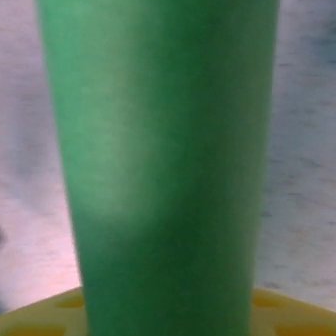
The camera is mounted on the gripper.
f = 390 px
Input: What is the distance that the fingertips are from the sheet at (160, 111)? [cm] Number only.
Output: 6.3
